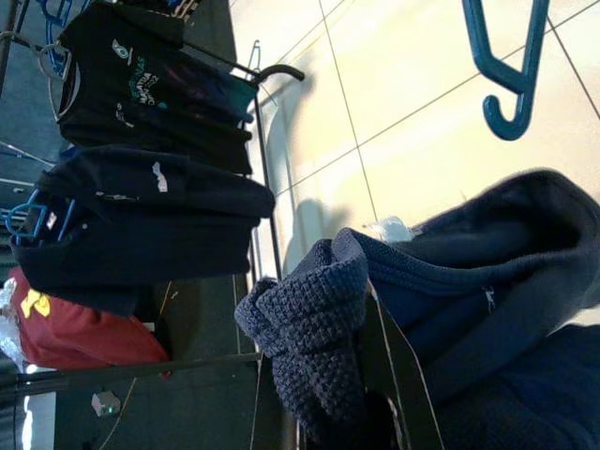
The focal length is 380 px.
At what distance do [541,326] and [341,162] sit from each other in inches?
42.65

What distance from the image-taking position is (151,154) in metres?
0.813

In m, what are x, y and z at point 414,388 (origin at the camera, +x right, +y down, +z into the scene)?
(0.019, 0.028, 0.063)

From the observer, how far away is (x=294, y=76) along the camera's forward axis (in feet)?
4.373

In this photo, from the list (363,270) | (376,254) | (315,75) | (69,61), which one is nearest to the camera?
(363,270)

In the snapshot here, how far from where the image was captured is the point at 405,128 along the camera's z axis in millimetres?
1043

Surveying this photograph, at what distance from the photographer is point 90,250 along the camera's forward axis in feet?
2.582

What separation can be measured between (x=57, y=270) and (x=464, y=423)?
0.870 m

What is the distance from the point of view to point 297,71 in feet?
4.360

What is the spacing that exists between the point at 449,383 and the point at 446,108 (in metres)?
0.993

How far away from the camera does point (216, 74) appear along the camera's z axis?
44.01 inches

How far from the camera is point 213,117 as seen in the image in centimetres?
115.7

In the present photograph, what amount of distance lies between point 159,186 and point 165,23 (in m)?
0.478

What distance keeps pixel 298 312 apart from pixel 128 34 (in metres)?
1.122

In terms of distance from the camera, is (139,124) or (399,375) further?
(139,124)

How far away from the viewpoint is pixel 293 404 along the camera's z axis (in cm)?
5.9

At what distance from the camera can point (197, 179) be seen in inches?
34.93

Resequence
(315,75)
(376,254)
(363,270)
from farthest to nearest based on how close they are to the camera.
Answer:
(315,75) > (376,254) > (363,270)

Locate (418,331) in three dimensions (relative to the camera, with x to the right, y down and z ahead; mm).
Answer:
(35, 34, 114)

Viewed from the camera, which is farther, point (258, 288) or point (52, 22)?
point (52, 22)

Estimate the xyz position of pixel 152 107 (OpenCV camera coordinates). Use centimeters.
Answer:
(-41.3, -31.1, 103.5)

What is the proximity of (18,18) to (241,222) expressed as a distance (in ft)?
2.918
